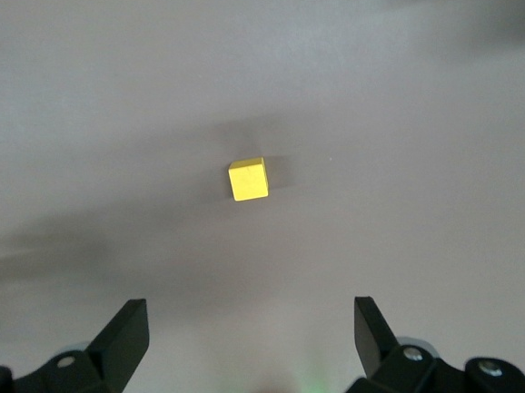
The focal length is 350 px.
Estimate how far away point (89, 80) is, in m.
0.51
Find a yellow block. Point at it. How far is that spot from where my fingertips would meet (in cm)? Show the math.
Where the fingertips would meet: pixel (251, 304), depth ≈ 16.4 cm
Yellow block: pixel (249, 181), depth ≈ 50.3 cm
Ahead = object depth - fingertip depth = 50.3 - 16.4 = 33.9 cm
Right of the fingertips ≈ -2.6 cm
Down from the fingertips ≈ -5.2 cm
Distance = √(ahead² + right² + down²) = √(33.9² + (-2.6)² + (-5.2)²) = 34.4 cm
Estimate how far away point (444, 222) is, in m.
0.58
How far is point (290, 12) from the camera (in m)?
0.49
